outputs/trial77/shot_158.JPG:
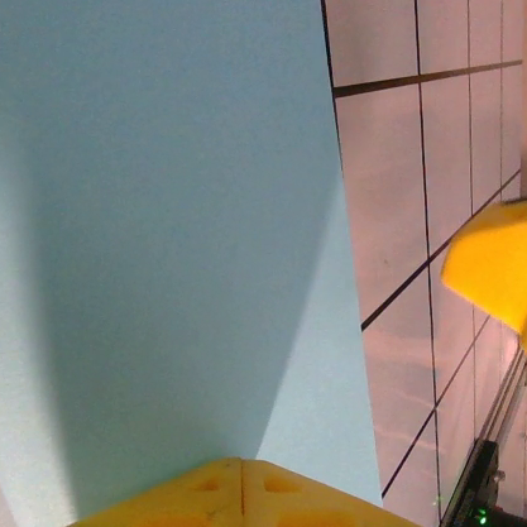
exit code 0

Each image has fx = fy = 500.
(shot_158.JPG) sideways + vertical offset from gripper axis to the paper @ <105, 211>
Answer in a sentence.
The gripper is lined up with the paper @ <105, 211> once it moves 29 mm left and 41 mm up.

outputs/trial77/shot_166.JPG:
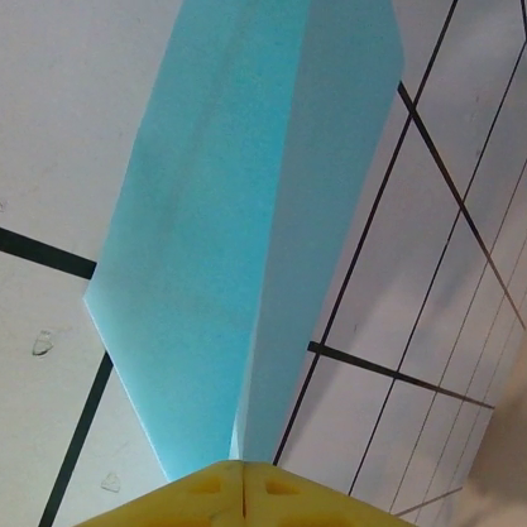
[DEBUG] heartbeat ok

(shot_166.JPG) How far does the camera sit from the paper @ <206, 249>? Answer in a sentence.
Relative to the camera, the paper @ <206, 249> sits at a depth of 126 mm.

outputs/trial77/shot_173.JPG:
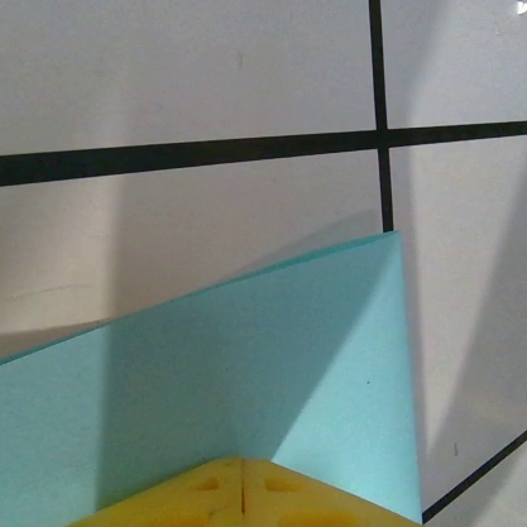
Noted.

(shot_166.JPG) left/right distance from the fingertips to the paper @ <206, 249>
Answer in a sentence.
Centering the tool tip on the paper @ <206, 249> calls for a sideways translation of 7 mm left.

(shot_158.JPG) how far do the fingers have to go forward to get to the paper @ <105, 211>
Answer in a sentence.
Projected onto the approach axis, the distance from the fingertips to the paper @ <105, 211> comes to 40 mm.

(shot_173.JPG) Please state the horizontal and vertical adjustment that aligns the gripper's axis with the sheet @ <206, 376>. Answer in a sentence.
To point right at the sheet @ <206, 376>, I need to shift 5 mm left and 22 mm up.

